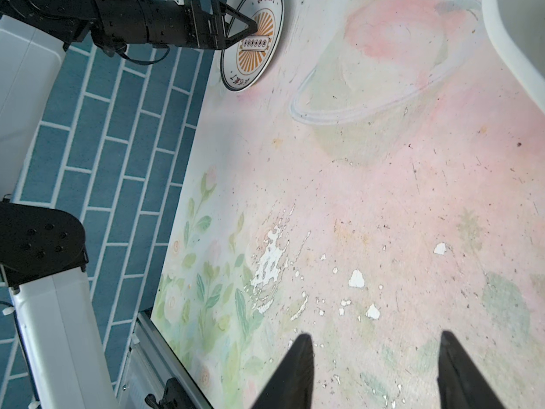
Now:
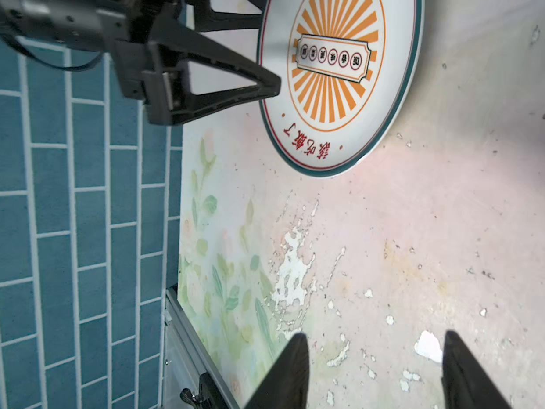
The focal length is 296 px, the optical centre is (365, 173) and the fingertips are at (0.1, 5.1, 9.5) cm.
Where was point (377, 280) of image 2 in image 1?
[328, 247]
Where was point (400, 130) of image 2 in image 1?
[346, 155]
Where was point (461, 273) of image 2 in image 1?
[374, 229]
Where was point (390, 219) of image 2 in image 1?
[338, 207]
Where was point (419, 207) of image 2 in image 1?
[354, 197]
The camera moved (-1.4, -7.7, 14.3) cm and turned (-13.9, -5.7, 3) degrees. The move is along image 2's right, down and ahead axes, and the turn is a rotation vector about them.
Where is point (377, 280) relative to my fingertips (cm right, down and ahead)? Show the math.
In image 1: (328, 247)
Lens distortion: small
Corrected for the turn = (328, 247) rotated by (13.9, 5.7, -3) degrees = (360, 174)
Disparity in y = 174 - 280 = -106 px
Pixels from centre = 174 - 173 = 1 px
Depth = (focal length × move down - pixels from centre × move ahead) / disparity = (296 × (-7.7) - 1 × 14.3) / (-106) = (-2279.2 - 14.3) / (-106) = -2293.5 / (-106) = 21.6 cm
Right of the camera ≈ 0.8 cm
Down from the camera ≈ 7.3 cm
From the fingertips = (right, down, depth) - fingertips = (0.8, 7.3, 21.6) - (0.1, 5.1, 9.5) = (0.7, 2.2, 12.1) cm
Between the fingers? no
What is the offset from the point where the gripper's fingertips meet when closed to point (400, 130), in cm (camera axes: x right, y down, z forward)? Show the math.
In image 1: (346, 155)
Lens distortion: small
Corrected for the turn = (346, 155) rotated by (13.9, 5.7, -3) degrees = (373, 81)
Disparity in y = 81 - 130 = -49 px
Pixels from centre = 81 - 173 = -92 px
Depth = (focal length × move down - pixels from centre × move ahead) / disparity = (296 × (-7.7) - (-92) × 14.3) / (-49) = (-2279.2 - (-1315.6)) / (-49) = -963.6 / (-49) = 19.7 cm
Right of the camera = (x - centre x) × depth / focal length = (400 - 365) × 19.7 / 296 = 2.3 cm
Down from the camera = (y - centre y) × depth / focal length = (130 - 173) × 19.7 / 296 = -2.9 cm
From the fingertips = (right, down, depth) - fingertips = (2.3, -2.9, 19.7) - (0.1, 5.1, 9.5) = (2.2, -8.0, 10.2) cm
Between the fingers? no
